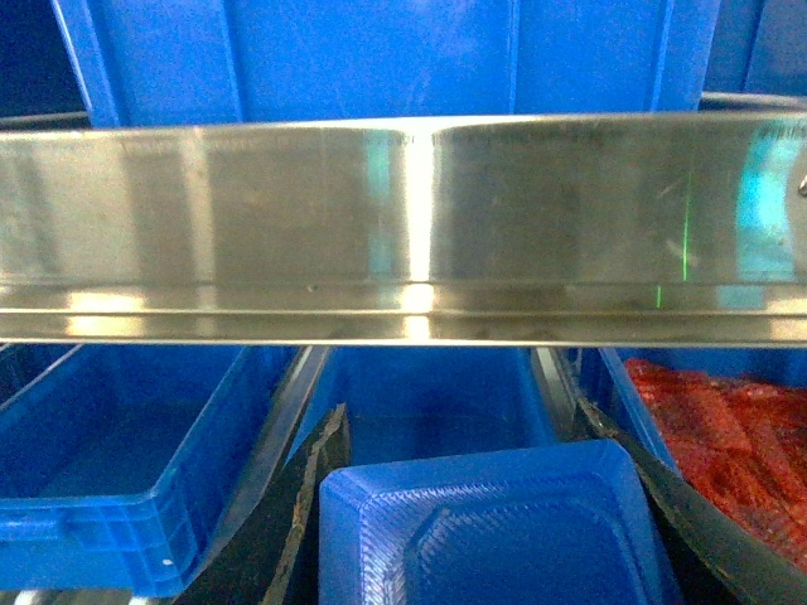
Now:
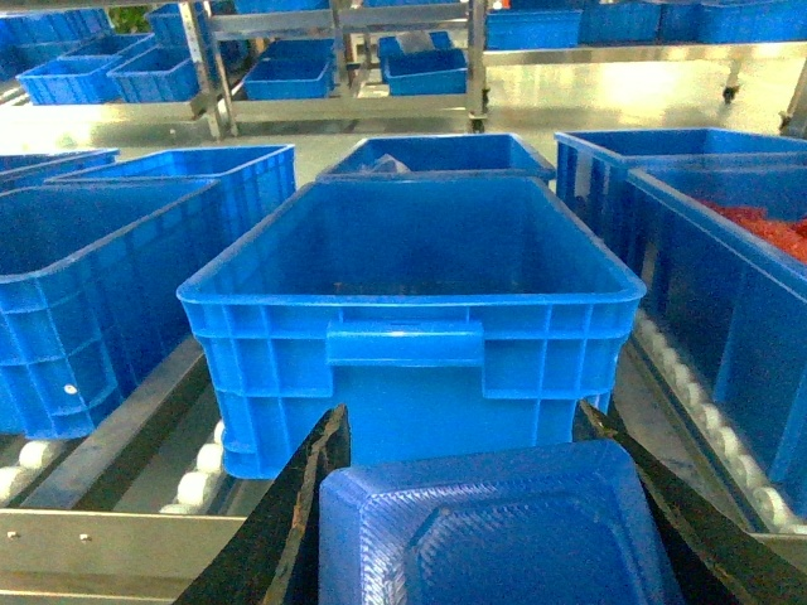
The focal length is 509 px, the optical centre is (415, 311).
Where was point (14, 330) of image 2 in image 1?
[133, 531]
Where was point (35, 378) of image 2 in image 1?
[144, 559]
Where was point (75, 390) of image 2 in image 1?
[170, 562]
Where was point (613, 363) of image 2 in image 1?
hidden
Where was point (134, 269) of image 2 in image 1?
[205, 449]
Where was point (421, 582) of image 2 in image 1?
on the gripper
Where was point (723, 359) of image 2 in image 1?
hidden
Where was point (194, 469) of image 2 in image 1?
out of view
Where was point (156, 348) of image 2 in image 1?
[220, 503]
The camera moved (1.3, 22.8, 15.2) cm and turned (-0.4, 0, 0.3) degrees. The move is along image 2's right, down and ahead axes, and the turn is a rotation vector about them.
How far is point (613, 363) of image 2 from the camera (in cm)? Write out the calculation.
Match in image 1: hidden, so can't triangulate
Depth ≈ 34.7 cm
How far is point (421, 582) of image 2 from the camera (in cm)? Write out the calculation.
Match in image 1: it moves with the camera, so can't triangulate
Depth ≈ 5.8 cm
